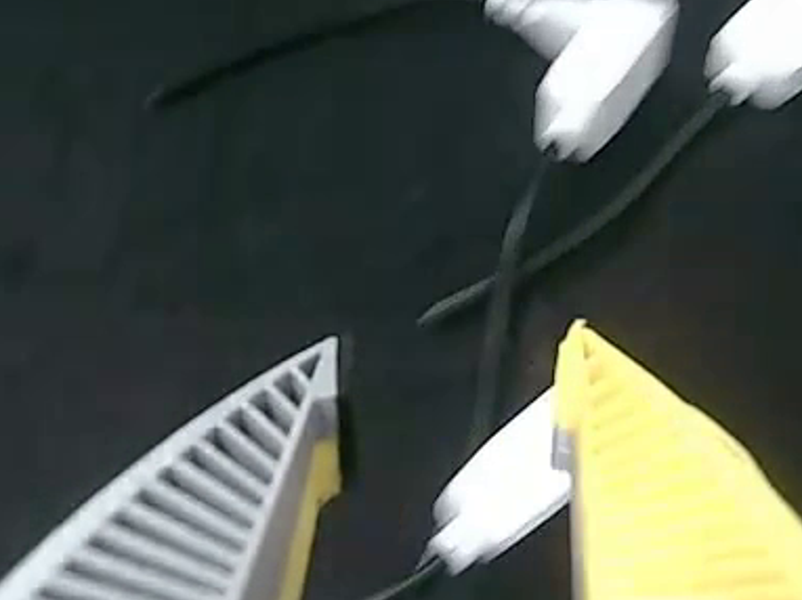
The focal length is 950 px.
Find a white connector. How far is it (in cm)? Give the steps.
Pixel: (502, 491)
Endpoints: (471, 457), (534, 528)
Apparent size = √((534 - 471)² + (528 - 457)²) = 95 px
True size ≈ 2.1 cm
Distance from the camera = focal length · true size / apparent size = 950 · 2.1 / 95 = 21.0 cm
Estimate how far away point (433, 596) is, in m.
0.223
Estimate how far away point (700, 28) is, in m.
0.318
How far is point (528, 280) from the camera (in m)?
0.267
